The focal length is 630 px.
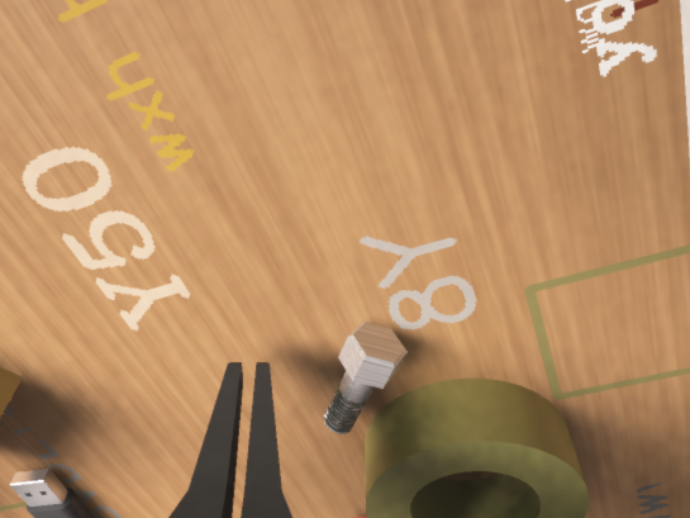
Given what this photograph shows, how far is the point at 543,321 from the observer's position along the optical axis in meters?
0.15

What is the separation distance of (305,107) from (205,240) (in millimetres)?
38

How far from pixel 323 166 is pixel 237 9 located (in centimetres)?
3.3

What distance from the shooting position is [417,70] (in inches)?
4.41

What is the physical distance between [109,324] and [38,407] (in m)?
0.04

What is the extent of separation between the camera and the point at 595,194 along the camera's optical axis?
12.7 centimetres

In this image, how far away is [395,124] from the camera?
11.8 cm

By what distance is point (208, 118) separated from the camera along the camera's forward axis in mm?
118

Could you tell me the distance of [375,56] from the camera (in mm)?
111

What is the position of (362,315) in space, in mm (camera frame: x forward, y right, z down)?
(147, 4, 13)

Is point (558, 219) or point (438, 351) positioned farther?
point (438, 351)

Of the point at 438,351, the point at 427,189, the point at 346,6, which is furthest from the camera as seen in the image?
the point at 438,351

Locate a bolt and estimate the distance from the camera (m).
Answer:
(363, 372), 0.140 m

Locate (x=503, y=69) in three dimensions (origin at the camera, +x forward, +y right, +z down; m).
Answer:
(0.112, 0.028, -0.033)

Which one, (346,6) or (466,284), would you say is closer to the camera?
(346,6)

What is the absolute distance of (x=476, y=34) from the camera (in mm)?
108

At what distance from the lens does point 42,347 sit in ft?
0.51

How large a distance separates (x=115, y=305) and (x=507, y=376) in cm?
9.7
